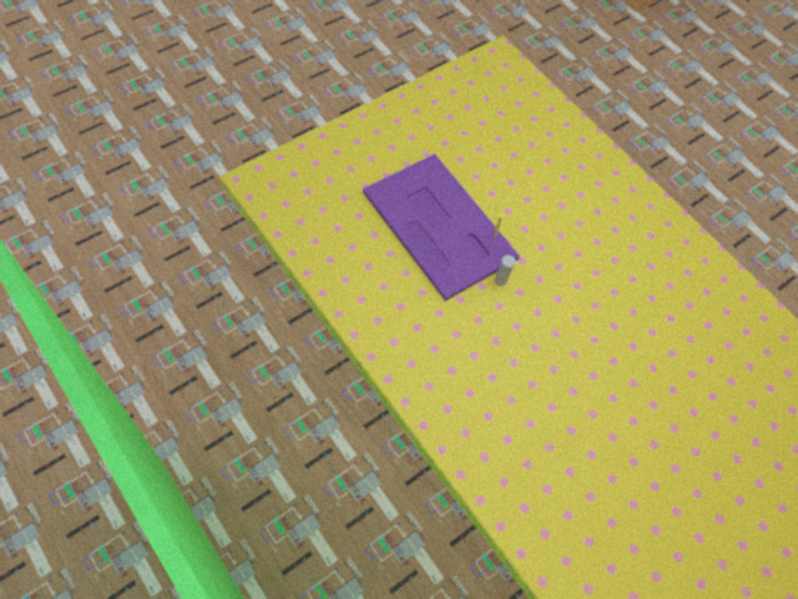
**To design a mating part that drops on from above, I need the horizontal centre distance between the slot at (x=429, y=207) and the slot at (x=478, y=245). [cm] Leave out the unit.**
9

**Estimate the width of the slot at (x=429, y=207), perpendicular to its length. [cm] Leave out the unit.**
4

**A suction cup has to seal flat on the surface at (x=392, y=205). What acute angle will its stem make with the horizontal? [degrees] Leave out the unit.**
90

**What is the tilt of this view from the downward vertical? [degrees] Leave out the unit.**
28

